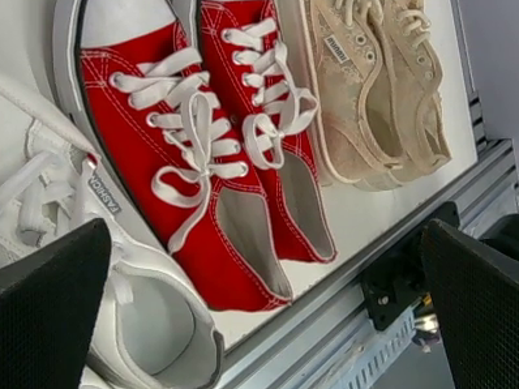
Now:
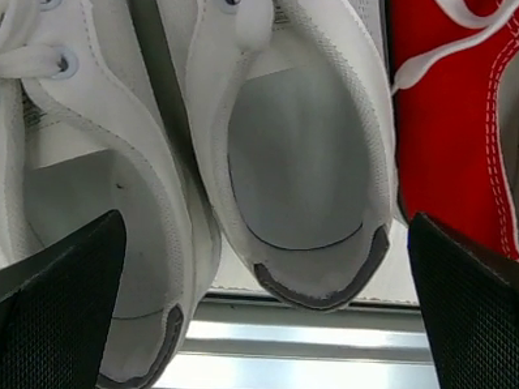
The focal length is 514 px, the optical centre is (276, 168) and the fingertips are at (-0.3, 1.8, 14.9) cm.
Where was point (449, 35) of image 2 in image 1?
[184, 215]
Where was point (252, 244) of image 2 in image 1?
[160, 382]
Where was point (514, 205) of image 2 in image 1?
[257, 272]
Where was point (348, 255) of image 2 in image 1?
[204, 351]
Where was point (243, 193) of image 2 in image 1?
[136, 356]
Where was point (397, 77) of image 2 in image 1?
[169, 247]
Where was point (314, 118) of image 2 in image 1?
[142, 293]
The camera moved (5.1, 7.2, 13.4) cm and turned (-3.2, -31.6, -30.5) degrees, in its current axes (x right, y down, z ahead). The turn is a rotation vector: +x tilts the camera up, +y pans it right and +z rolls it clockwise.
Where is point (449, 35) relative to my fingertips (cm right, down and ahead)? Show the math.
Match in image 1: (184, 215)
Lens distortion: small
Without the rotation = (184, 215) rotated by (3.2, 31.6, 30.5) degrees = (459, 211)
Shift in y = 211 − 35 = 176 px
Pixels from centre = 211 − 168 = 43 px
Depth = (focal length × move down − pixels from centre × move ahead) / shift = (514 × 7.2 − 43 × 13.4) / 176 = (3700.8 − 576.2) / 176 = 3124.6 / 176 = 17.8 cm
Right of the camera = (x − centre x) × depth / focal length = (449 − 276) × 17.8 / 514 = 6.0 cm
Down from the camera = (y − centre y) × depth / focal length = (35 − 168) × 17.8 / 514 = -4.6 cm
Offset = (right, down, depth) − fingertips = (6.0, -4.6, 17.8) − (-0.3, 1.8, 14.9) = (6.3, -6.4, 2.9) cm
Between the fingers? no
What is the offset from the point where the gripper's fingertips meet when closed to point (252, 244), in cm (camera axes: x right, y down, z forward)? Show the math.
Match in image 1: (160, 382)
Lens distortion: small
Without the rotation = (160, 382) rotated by (3.2, 31.6, 30.5) degrees = (353, 334)
Shift in x = 353 − 252 = 101 px
Pixels from centre = 353 − 276 = 77 px
Depth = (focal length × move right − pixels from centre × move ahead) / shift = (514 × 5.1 − 77 × 13.4) / 101 = (2621.4 − 1031.8) / 101 = 1589.6 / 101 = 15.7 cm
Right of the camera = (x − centre x) × depth / focal length = (252 − 276) × 15.7 / 514 = -0.7 cm
Down from the camera = (y − centre y) × depth / focal length = (244 − 168) × 15.7 / 514 = 2.3 cm
Offset = (right, down, depth) − fingertips = (-0.7, 2.3, 15.7) − (-0.3, 1.8, 14.9) = (-0.4, 0.5, 0.8) cm
Between the fingers? yes
